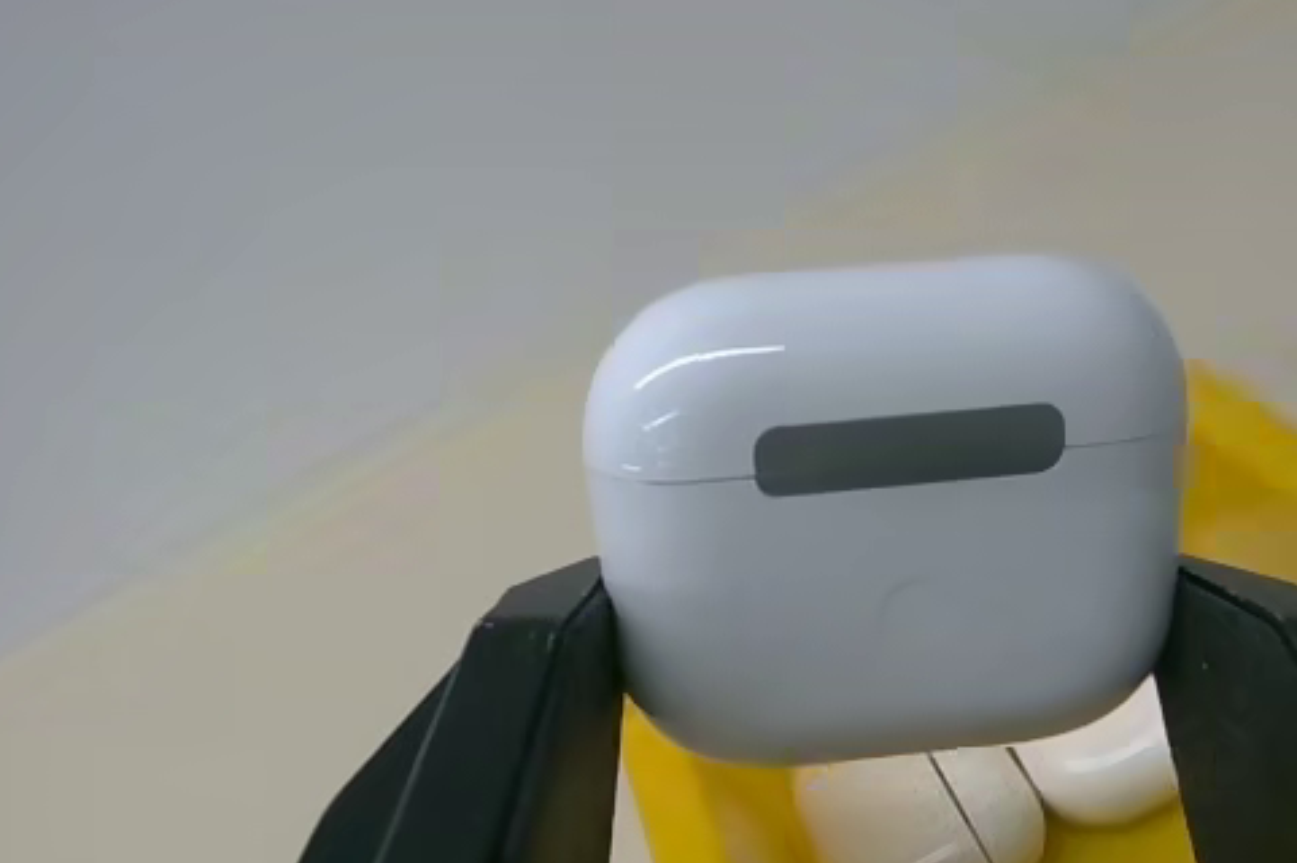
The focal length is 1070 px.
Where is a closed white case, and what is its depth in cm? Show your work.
Location: (888, 505)
Opposite edges: (597, 532), (1175, 490)
Span in pixels = √((1175 - 597)² + (532 - 490)²) = 580 px
Real span ≈ 4.7 cm
Distance = focal length · real span / span in pixels = 1070 · 4.7 / 580 = 8.7 cm
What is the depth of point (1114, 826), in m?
0.197
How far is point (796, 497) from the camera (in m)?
0.084
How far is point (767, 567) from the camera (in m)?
0.085
